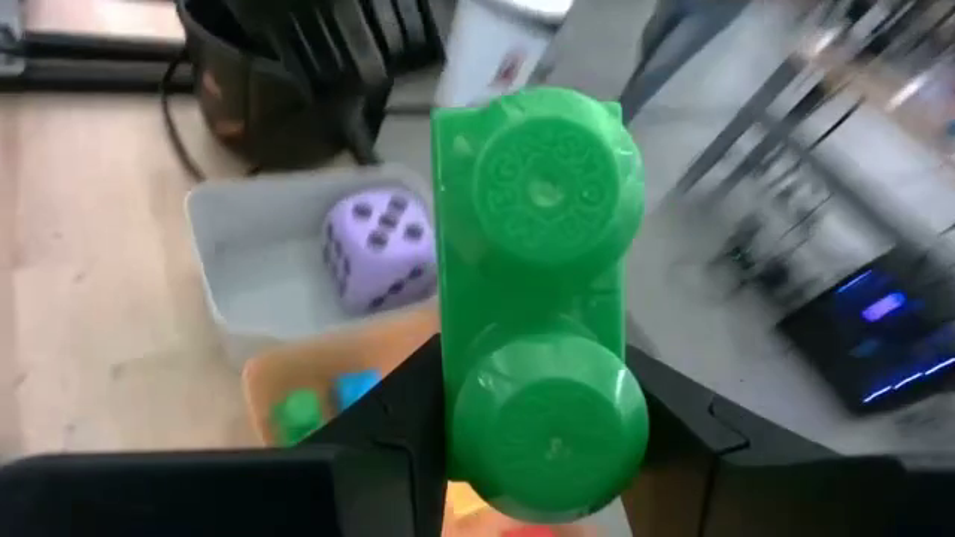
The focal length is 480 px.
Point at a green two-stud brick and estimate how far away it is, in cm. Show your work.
Location: (539, 299)
Endpoints: (440, 310), (622, 301)
Apparent size = sqrt((622 - 440)^2 + (310 - 301)^2) = 182 px
True size: about 3.0 cm
Depth = focal length * true size / apparent size = 480 * 3.0 / 182 = 7.9 cm
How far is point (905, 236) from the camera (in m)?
1.841
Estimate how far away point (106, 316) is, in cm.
35.7
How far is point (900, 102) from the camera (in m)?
1.878
